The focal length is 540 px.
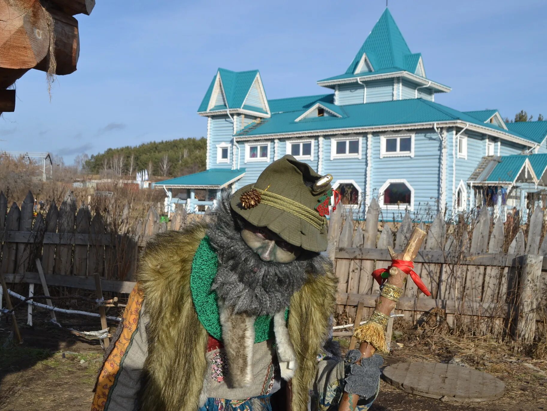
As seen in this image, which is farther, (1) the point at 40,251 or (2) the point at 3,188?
(2) the point at 3,188

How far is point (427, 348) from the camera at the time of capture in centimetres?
723

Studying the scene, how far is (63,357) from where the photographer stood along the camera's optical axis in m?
6.29

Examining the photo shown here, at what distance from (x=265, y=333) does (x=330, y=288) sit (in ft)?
1.25

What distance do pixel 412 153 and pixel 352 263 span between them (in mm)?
16831

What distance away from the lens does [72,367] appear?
6023 mm

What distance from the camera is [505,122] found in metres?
30.4

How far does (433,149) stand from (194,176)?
12.8 metres

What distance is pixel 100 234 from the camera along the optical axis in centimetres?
831

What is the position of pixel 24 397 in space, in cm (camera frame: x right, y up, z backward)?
(-234, -180, -505)

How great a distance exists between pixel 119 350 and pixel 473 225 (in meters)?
6.61

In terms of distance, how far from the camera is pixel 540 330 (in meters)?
6.98

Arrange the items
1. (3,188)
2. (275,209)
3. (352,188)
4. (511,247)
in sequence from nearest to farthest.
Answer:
(275,209) → (511,247) → (3,188) → (352,188)

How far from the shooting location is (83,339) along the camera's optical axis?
23.2 ft

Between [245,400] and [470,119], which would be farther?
[470,119]

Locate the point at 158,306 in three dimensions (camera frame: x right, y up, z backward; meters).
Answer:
(-0.46, -0.40, -2.14)

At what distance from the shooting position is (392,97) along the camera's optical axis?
27722mm

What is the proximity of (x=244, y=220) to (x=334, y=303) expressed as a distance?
0.70 metres

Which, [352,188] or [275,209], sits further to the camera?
[352,188]

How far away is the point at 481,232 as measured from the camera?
7.42m

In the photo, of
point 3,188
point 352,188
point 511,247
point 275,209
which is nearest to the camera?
point 275,209

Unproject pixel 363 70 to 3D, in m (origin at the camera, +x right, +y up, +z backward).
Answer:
(4.77, 7.12, -28.79)

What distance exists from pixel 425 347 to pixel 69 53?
6022 millimetres
